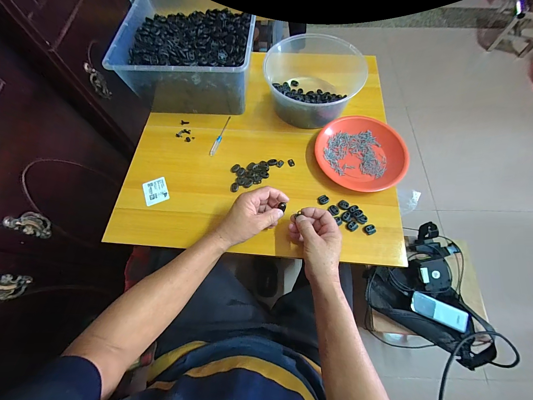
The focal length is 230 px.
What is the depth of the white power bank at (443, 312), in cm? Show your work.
Opposite edges: (411, 299), (467, 324)
Actual size across the line of sight ≈ 16.3 cm
Apparent size = √((467 − 411)² + (324 − 299)²) = 61 px
Distance = focal length × actual size ÷ apparent size = 230 × 16.3 ÷ 61 = 61.5 cm
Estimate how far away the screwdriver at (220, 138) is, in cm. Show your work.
Opposite edges: (230, 116), (210, 156)
Actual size across the line of sight ≈ 10.7 cm
Apparent size = √((230 − 210)² + (156 − 116)²) = 45 px
Distance = focal length × actual size ÷ apparent size = 230 × 10.7 ÷ 45 = 54.7 cm
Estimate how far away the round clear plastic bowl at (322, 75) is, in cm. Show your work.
Opposite edges: (263, 72), (368, 72)
Actual size across the line of sight ≈ 24.8 cm
Apparent size = 368 − 263 = 105 px
Distance = focal length × actual size ÷ apparent size = 230 × 24.8 ÷ 105 = 54.3 cm
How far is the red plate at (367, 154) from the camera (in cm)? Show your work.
Opposite edges: (314, 154), (408, 154)
Actual size across the line of sight ≈ 21.0 cm
Apparent size = 408 − 314 = 94 px
Distance = focal length × actual size ÷ apparent size = 230 × 21.0 ÷ 94 = 51.4 cm
